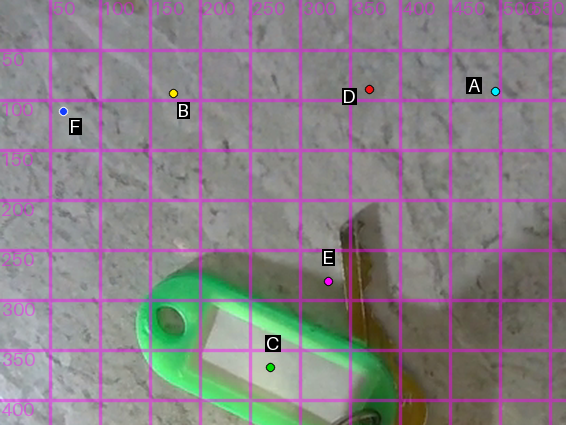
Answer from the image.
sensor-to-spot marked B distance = 9 cm.
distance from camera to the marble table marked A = 8 cm.
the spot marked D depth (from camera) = 8 cm.
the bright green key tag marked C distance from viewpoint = 9 cm.
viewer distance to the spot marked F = 9 cm.
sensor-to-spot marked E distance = 9 cm.
